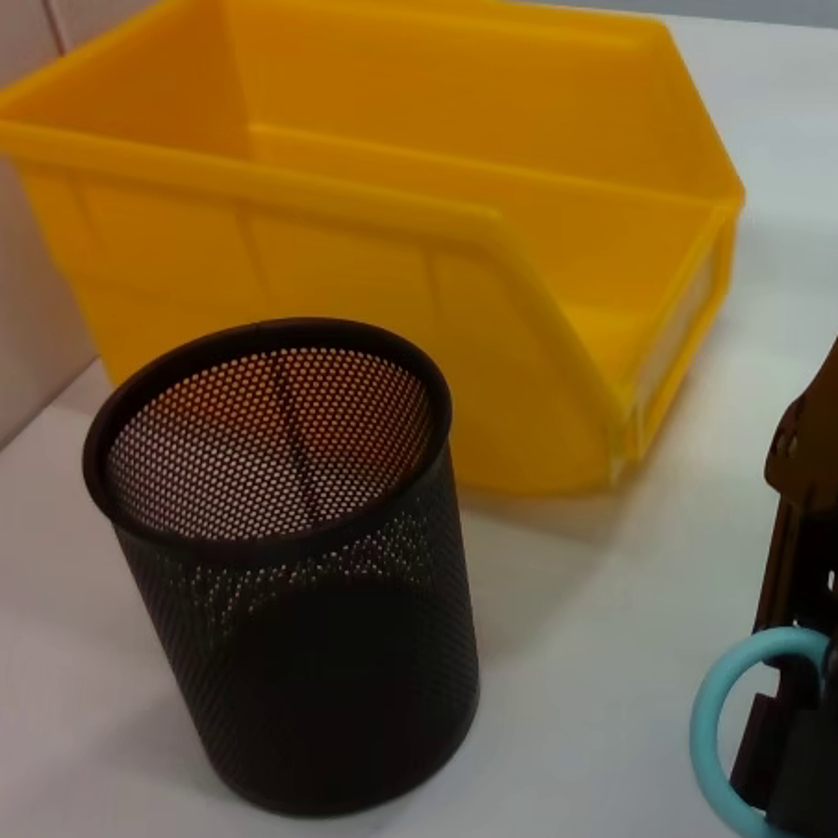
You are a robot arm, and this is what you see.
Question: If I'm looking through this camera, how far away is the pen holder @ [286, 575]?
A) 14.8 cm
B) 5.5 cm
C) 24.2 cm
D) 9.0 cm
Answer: C

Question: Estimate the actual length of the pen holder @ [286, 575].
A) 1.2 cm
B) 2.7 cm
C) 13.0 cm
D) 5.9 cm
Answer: C

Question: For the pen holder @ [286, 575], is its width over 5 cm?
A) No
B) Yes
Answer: B

